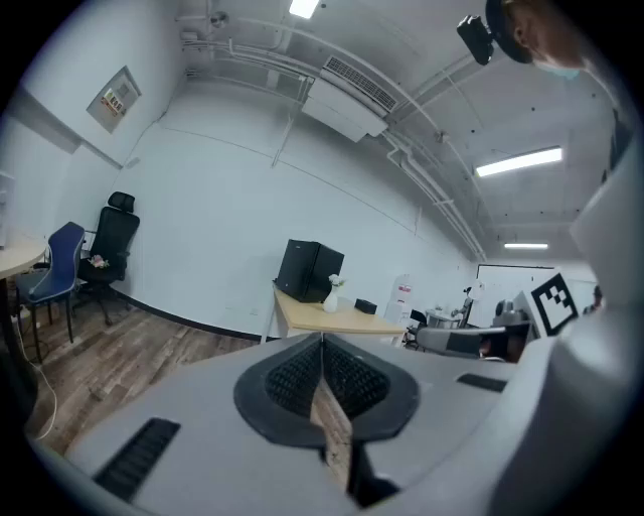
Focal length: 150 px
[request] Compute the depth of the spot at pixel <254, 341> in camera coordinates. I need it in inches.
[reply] About 63.3 inches
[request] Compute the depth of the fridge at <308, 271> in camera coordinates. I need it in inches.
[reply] About 46.3 inches
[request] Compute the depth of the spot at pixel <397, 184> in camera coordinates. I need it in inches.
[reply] About 96.4 inches
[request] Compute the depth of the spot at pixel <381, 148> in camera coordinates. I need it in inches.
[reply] About 88.9 inches
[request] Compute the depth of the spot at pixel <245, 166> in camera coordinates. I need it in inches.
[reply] About 58.9 inches
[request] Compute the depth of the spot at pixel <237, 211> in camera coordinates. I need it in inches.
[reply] About 59.3 inches
